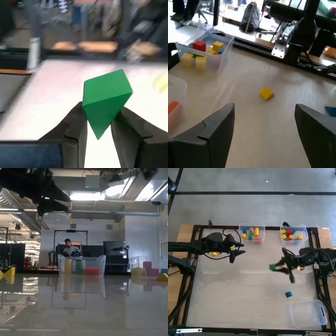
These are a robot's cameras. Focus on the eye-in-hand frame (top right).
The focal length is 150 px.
<question>I'd like to know the width of the small yellow cube at 267,95. Round it.</question>
<answer>4 cm</answer>
<question>Say the depth of the small yellow cube at 267,95. Round it.</question>
<answer>44 cm</answer>
